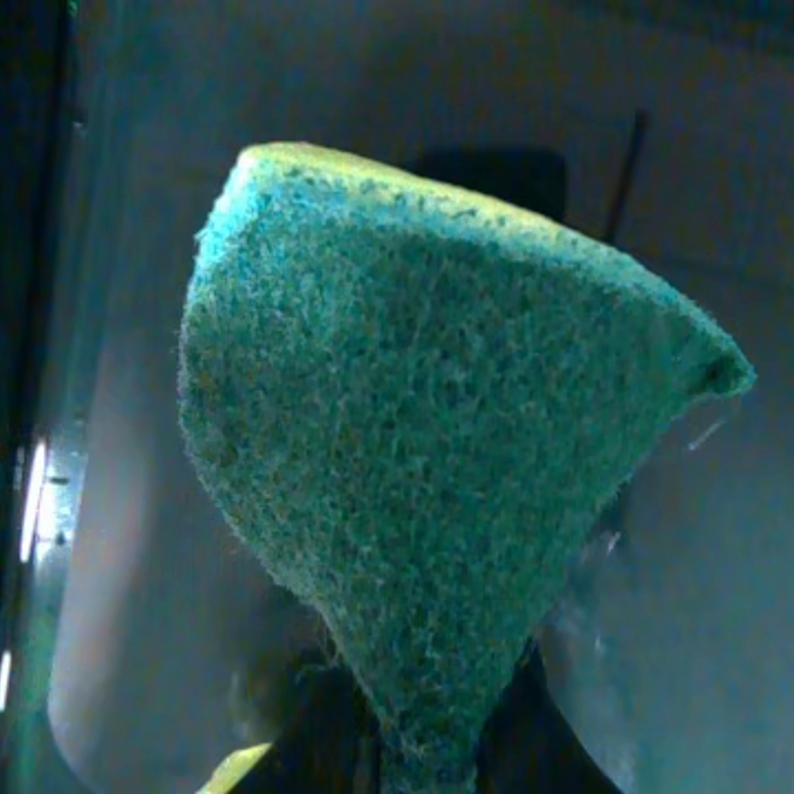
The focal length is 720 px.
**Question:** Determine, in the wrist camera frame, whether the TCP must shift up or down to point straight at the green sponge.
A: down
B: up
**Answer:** B

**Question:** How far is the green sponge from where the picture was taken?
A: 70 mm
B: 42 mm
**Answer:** A

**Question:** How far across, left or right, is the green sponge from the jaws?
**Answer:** 3 mm to the right

